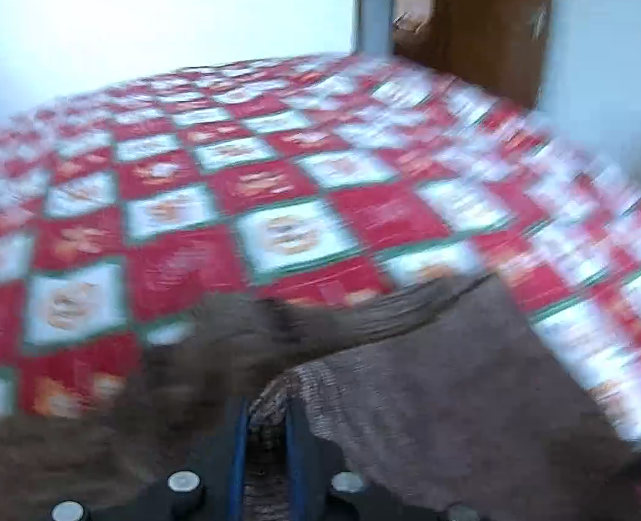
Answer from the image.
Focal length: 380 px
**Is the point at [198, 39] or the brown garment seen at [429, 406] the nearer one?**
The brown garment seen at [429, 406], by the look of it.

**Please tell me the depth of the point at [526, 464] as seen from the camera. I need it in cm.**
Estimated at 16.7 cm.

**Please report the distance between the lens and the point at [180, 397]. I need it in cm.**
It's roughly 18.9 cm from the lens.

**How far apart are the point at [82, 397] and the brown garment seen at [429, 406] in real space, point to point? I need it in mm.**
212 mm or so.

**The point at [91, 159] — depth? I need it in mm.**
Its depth is about 471 mm.

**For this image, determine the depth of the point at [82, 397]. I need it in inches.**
Looks like 7.5 in.

